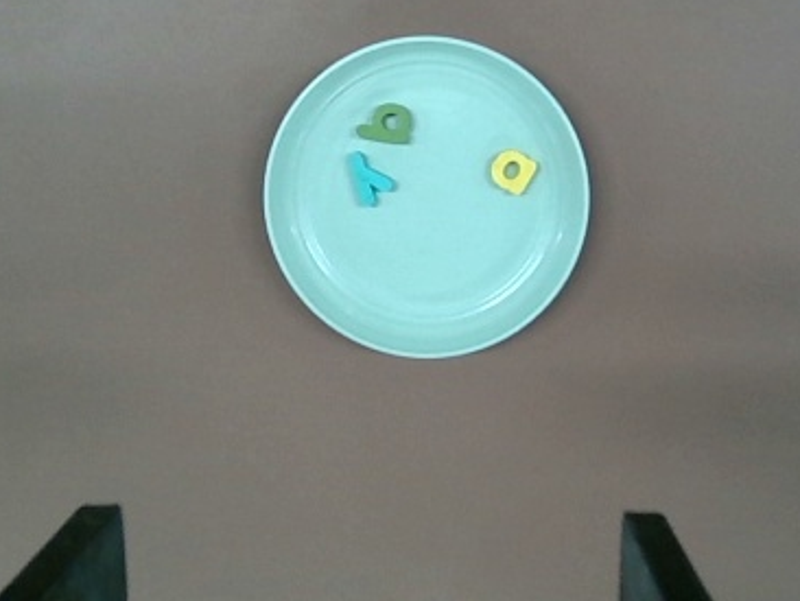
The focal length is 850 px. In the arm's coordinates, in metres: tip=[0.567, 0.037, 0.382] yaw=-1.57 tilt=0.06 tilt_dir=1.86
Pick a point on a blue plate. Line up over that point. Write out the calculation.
Blue plate: at (442, 267)
Going straight down, the gripper lands at: (446, 236)
Offset right in the image: about -0.003 m
Offset up in the image: about -0.021 m
Image right, in the arm's axes = (cos(yaw), sin(yaw)) = (cos(-1.57), sin(-1.57)) = (0.001, -1.000)
Image up, in the arm's axes = (-sin(yaw), cos(yaw)) = (1.000, 0.001)
Move = offset right * image right + offset up * image up = -0.003 * (0.001, -1.000) + (-0.021) * (1.000, 0.001) = (-0.021, 0.003) m
New position = tip + move = (0.567, 0.037) + (-0.021, 0.003) = (0.546, 0.040) m
Length of the move = sqrt((-0.021)^2 + 0.003^2) = 0.021 m
Lined up already (within 0.02 m)? 0.021 >= 0.02, so no
